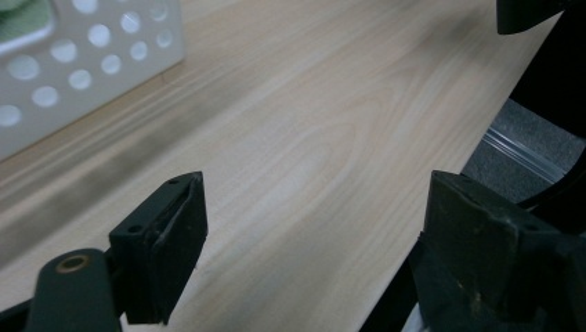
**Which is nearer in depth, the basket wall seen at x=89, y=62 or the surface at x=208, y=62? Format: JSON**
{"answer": "basket wall seen at x=89, y=62"}

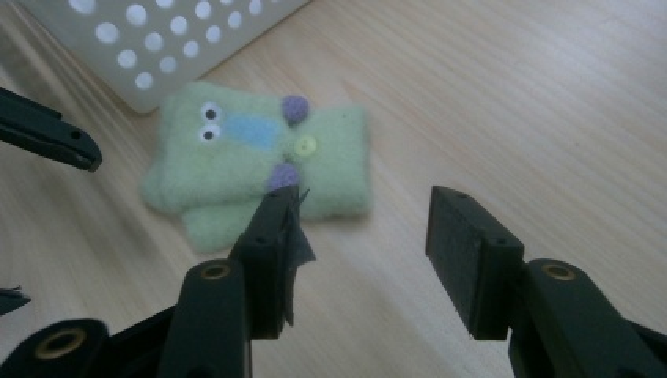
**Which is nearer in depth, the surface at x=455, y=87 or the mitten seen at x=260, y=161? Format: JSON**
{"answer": "mitten seen at x=260, y=161"}

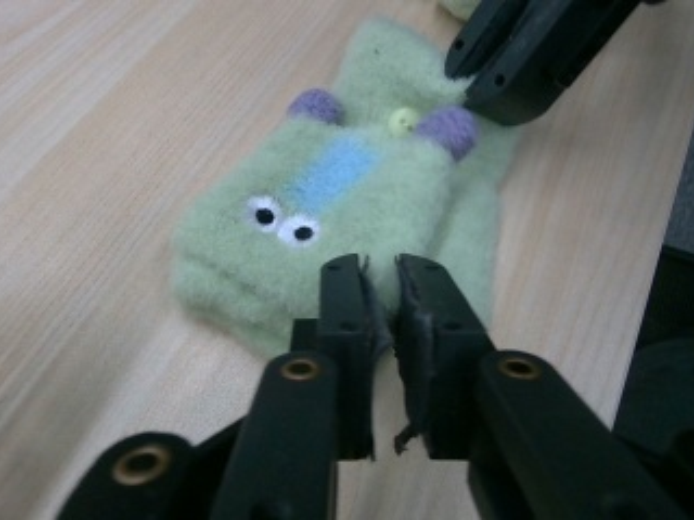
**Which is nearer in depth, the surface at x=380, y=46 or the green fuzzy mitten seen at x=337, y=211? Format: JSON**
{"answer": "green fuzzy mitten seen at x=337, y=211"}

